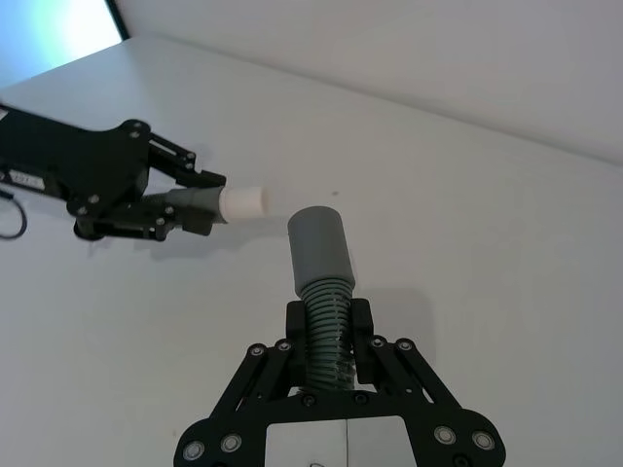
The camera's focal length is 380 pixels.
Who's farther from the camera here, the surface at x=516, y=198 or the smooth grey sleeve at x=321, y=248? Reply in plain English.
Of the pair the surface at x=516, y=198 and the smooth grey sleeve at x=321, y=248, the one farther out is the surface at x=516, y=198.
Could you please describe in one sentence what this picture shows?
Two black robot grippers each hold a grey cylindrical part above a plain pale surface, and the part on the left has a white tip.
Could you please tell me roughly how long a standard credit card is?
About 8.6 centimetres
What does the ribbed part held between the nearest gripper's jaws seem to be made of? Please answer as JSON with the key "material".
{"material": "plastic or rubber"}
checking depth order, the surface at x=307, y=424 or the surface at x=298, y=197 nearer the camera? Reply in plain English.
In the depth comparison of the surface at x=307, y=424 and the surface at x=298, y=197, the closer one is the surface at x=307, y=424.
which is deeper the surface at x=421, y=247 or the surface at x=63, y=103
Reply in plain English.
Looking at the surface at x=421, y=247 and the surface at x=63, y=103, the one further back is the surface at x=63, y=103.
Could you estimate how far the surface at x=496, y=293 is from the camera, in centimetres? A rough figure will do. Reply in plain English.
The camera sees the surface at x=496, y=293 at a depth of 28 cm.
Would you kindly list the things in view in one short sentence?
There are two black grippers, a ribbed tube with a smooth grey end, a grey part with a white tip, a dark cable and a pale surface.
